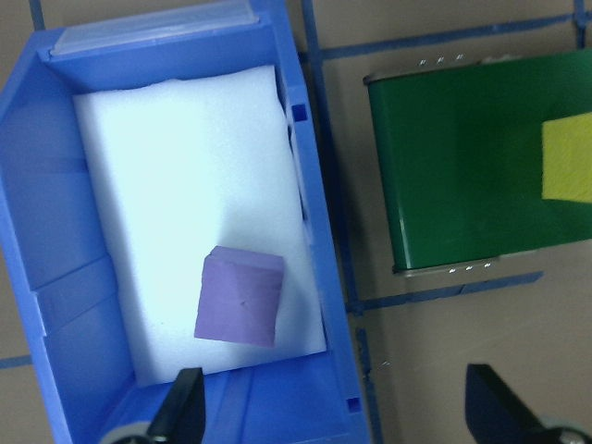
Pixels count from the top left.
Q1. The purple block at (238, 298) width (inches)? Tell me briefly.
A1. Somewhere near 2.3 in.

